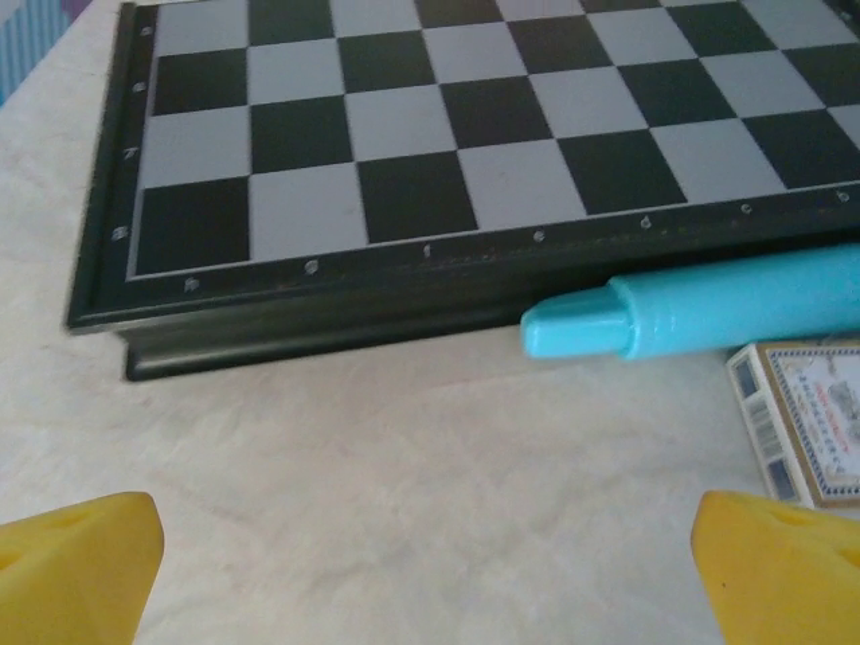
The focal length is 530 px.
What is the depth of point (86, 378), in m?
0.202
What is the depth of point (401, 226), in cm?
18.7
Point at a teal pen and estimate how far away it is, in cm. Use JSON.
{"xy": [798, 294], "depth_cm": 18.6}
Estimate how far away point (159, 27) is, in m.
0.244
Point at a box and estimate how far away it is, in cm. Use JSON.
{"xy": [796, 389], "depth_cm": 18.2}
